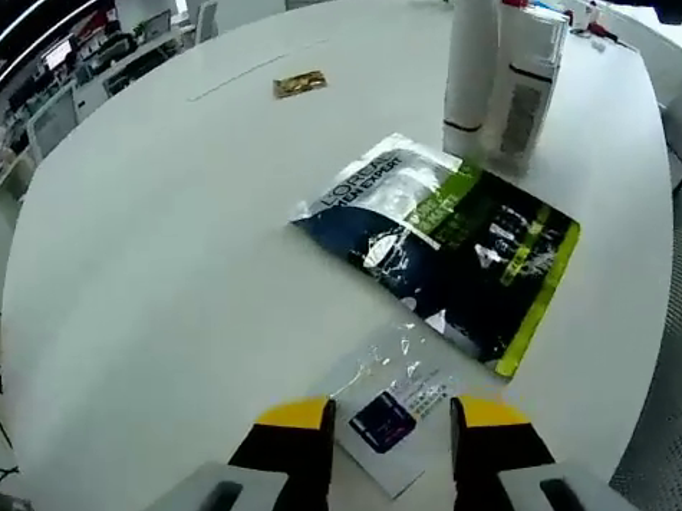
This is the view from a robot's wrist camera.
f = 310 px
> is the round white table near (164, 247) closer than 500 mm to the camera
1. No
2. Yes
2
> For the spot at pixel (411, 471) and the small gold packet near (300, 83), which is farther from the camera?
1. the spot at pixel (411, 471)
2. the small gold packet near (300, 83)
2
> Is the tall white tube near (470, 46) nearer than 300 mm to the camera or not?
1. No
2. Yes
2
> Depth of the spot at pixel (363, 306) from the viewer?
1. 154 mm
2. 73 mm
1
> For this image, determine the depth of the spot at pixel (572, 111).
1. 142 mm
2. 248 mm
2
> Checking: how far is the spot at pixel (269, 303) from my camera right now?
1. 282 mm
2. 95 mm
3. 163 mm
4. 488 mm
3
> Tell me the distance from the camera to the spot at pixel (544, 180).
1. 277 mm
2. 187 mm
2
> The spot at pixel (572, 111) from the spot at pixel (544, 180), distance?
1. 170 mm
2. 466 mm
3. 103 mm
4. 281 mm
1
